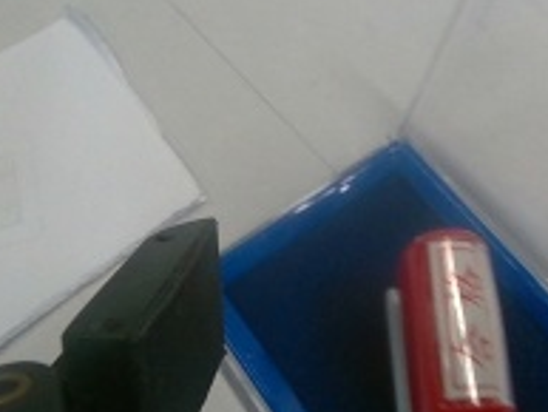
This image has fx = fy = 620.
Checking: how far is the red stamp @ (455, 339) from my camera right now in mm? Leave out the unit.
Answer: 131
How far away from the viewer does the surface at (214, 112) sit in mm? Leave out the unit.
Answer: 234
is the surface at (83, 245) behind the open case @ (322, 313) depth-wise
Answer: Yes.
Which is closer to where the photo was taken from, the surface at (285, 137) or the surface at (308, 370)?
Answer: surface at (308, 370)
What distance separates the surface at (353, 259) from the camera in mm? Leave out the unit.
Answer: 182
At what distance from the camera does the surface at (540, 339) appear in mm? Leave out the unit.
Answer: 162
